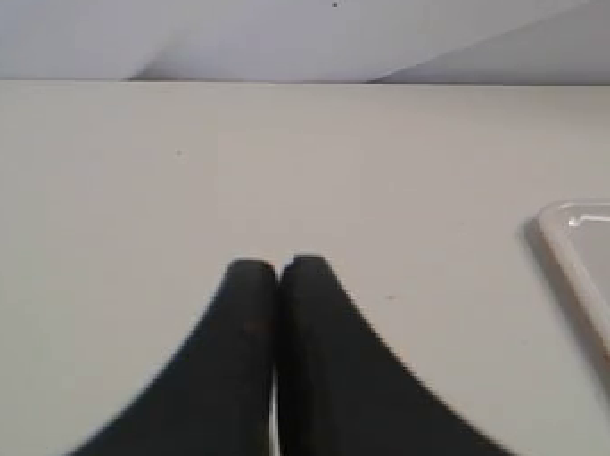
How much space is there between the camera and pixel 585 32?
672 millimetres

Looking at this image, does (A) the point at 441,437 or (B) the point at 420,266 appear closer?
(A) the point at 441,437

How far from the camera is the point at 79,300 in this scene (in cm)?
44.8

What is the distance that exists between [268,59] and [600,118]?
24.7 centimetres

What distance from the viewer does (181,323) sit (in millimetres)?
433

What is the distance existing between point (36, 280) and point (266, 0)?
0.290 meters

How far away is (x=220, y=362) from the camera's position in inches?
3.69

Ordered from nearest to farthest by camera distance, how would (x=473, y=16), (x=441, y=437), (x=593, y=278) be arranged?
(x=441, y=437), (x=593, y=278), (x=473, y=16)

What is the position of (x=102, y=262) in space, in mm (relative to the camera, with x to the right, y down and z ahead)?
(-109, 19, 474)

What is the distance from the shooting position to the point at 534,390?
402 millimetres

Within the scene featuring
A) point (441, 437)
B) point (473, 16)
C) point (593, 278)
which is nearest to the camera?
point (441, 437)

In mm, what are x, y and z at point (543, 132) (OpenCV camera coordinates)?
(163, -66, 607)

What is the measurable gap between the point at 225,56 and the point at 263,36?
34 mm

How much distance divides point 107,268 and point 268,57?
0.263 metres

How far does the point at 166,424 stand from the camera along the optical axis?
0.260ft

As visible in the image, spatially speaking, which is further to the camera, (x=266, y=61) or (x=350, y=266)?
(x=266, y=61)

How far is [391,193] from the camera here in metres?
0.537

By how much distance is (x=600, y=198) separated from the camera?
538 mm

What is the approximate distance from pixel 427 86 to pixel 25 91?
0.306 metres

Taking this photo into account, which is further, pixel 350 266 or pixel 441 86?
pixel 441 86

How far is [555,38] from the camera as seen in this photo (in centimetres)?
67.4

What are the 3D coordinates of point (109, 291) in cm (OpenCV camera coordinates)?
(-10.0, 3.2, 45.4)

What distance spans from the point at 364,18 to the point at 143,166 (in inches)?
8.42
